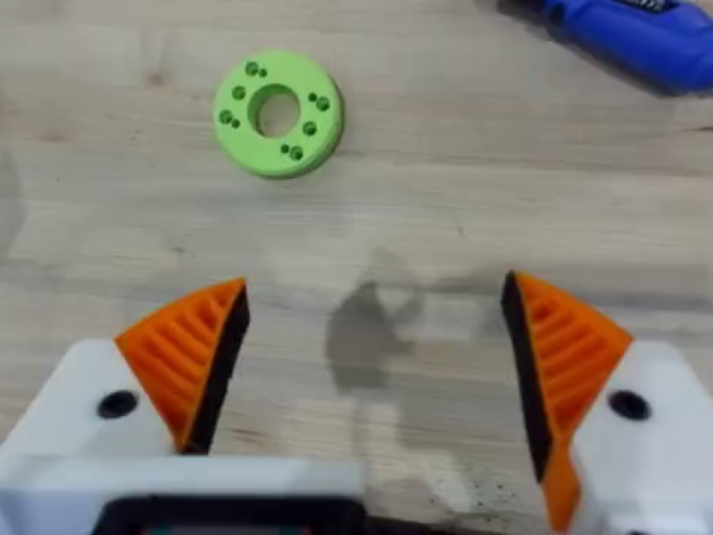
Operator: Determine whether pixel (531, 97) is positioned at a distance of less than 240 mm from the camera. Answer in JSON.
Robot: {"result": false}
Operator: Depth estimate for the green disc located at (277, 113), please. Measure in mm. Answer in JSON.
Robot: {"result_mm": 394}
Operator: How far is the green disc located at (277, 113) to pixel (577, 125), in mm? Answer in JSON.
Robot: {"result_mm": 210}
